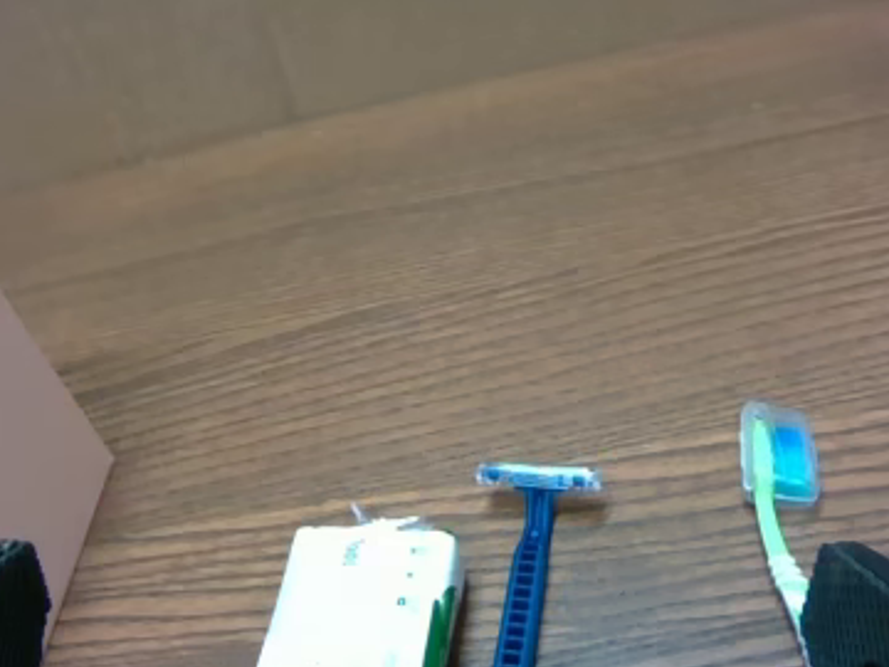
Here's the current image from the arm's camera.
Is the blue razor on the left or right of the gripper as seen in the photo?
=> right
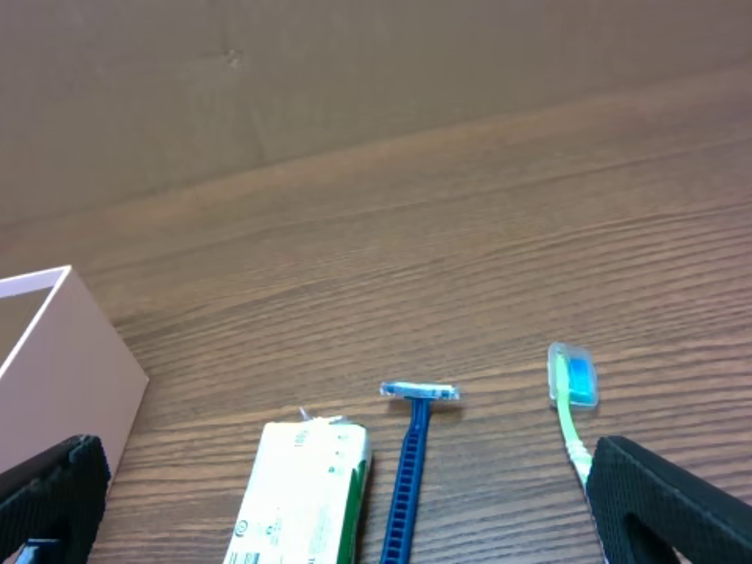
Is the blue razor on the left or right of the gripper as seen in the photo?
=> right
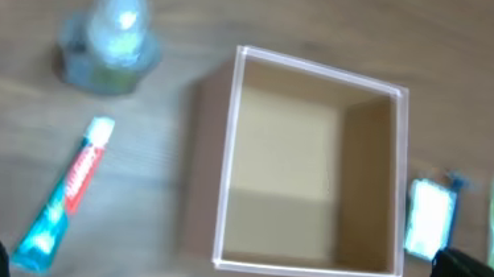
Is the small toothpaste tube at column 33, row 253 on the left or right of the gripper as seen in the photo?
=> left
